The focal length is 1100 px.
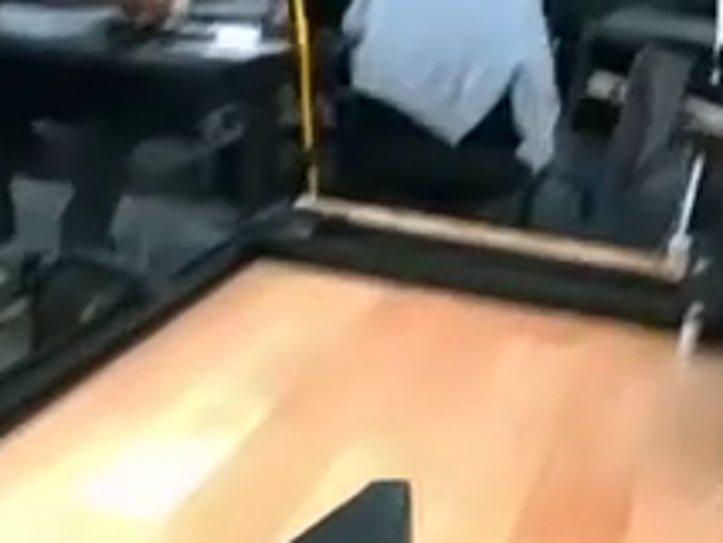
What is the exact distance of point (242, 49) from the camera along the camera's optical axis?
86.68 inches

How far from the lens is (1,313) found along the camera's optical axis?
2926 mm

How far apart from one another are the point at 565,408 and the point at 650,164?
15.0 centimetres

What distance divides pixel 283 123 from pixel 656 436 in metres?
1.866

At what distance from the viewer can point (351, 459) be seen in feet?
1.752

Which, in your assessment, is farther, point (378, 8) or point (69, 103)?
point (378, 8)

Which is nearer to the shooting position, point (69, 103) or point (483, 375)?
point (483, 375)

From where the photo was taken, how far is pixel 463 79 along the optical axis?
3.190m

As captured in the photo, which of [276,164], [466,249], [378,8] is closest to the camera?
[466,249]

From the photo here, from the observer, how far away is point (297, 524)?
1.561 feet

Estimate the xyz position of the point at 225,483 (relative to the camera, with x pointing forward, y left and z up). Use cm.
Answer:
(50.3, 6.1, -9.7)

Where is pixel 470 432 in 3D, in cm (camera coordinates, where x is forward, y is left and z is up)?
(57.2, -5.8, -8.5)

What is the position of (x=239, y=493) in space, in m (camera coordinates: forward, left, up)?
(0.497, 0.054, -0.101)

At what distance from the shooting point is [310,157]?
2464mm

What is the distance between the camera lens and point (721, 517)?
0.505m

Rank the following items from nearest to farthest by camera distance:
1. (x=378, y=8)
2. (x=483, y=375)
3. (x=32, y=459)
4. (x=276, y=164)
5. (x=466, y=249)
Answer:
(x=32, y=459) < (x=483, y=375) < (x=466, y=249) < (x=276, y=164) < (x=378, y=8)

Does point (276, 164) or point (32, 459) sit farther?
point (276, 164)

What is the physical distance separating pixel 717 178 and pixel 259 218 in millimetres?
378

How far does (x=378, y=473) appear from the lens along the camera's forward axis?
1.720 ft

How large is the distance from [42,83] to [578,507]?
215.9 cm

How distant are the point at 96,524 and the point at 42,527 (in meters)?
0.021

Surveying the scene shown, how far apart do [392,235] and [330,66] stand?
2.379 metres

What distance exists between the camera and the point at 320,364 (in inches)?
25.22
